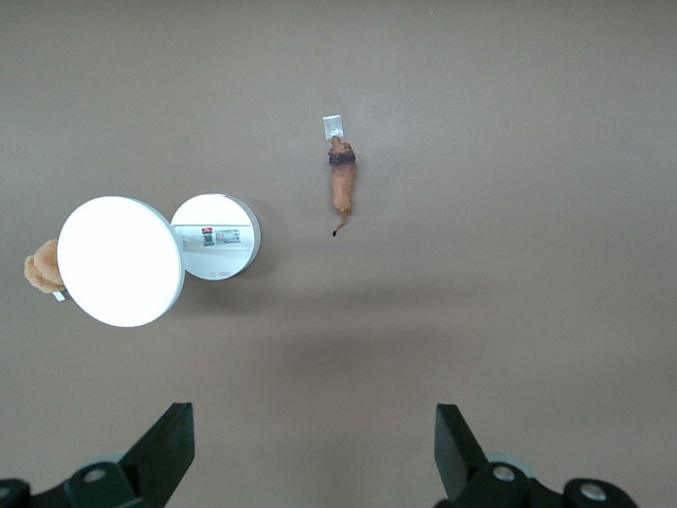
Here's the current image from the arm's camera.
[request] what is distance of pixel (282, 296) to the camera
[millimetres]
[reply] about 600 millimetres
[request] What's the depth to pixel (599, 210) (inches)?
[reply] about 22.1 inches
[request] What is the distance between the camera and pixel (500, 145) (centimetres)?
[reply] about 55.4 centimetres
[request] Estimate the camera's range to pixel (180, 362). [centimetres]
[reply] about 62.2 centimetres
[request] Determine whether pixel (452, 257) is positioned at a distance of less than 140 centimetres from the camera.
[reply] yes
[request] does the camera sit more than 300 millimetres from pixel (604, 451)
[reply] yes
